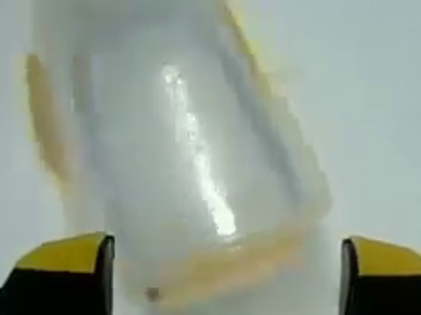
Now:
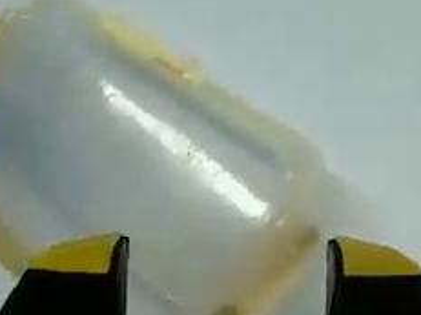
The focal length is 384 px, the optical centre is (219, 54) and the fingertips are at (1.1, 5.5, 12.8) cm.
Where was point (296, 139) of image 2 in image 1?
[322, 182]
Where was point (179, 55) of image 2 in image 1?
[272, 61]
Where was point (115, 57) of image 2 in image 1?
[218, 28]
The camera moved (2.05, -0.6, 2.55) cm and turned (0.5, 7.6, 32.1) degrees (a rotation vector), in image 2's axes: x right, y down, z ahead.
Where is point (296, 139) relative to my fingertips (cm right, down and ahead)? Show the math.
In image 1: (322, 182)
Lens distortion: too large to triangulate
Depth ≈ 20.4 cm
Right of the camera ≈ 4.2 cm
Down from the camera ≈ 4.7 cm
Offset = (right, down, depth) - fingertips = (4.2, 4.7, 20.4) - (1.1, 5.5, 12.8) = (3.1, -0.8, 7.6) cm
Between the fingers? no
